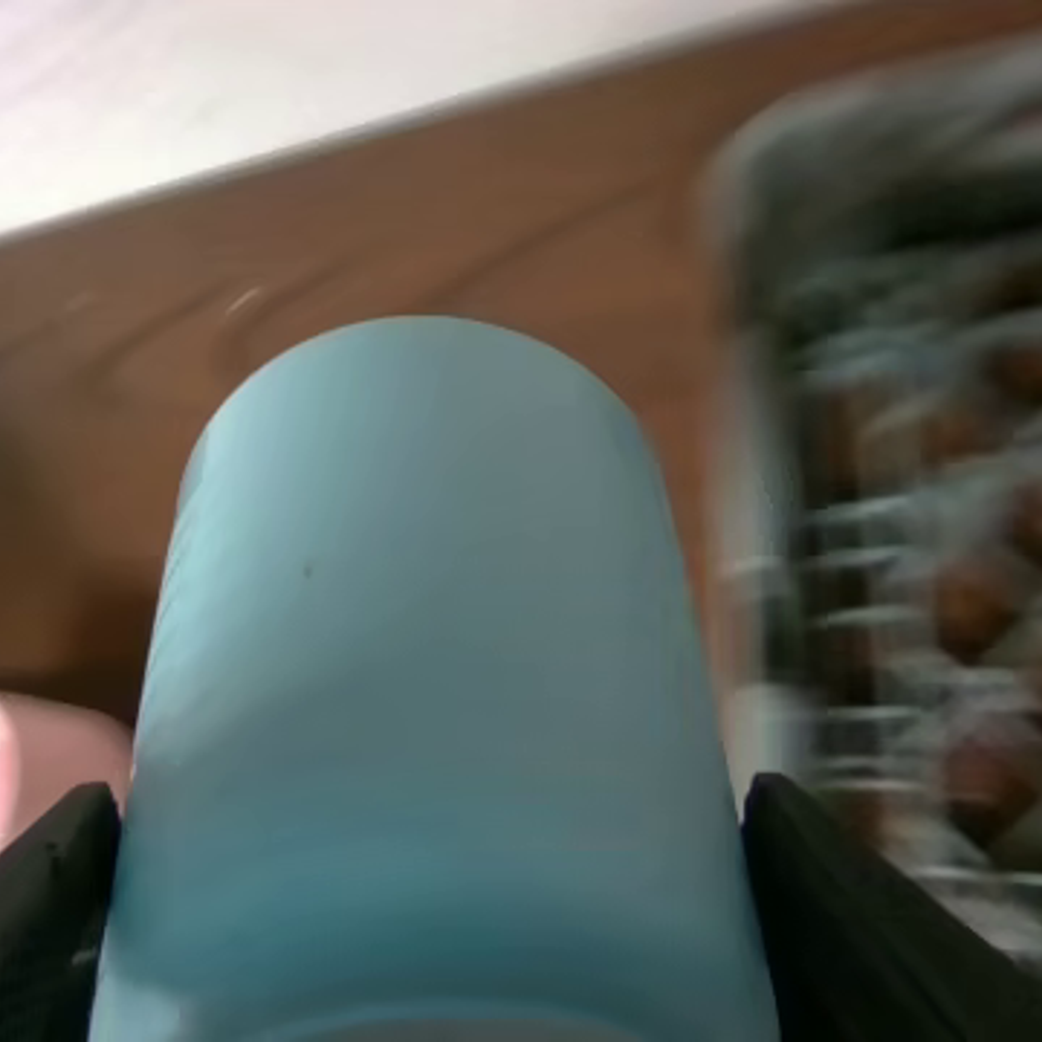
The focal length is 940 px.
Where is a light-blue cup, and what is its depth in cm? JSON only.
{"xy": [435, 840], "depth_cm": 7.1}
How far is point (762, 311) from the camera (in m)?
0.257
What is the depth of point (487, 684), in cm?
7.9
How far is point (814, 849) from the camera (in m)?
0.082
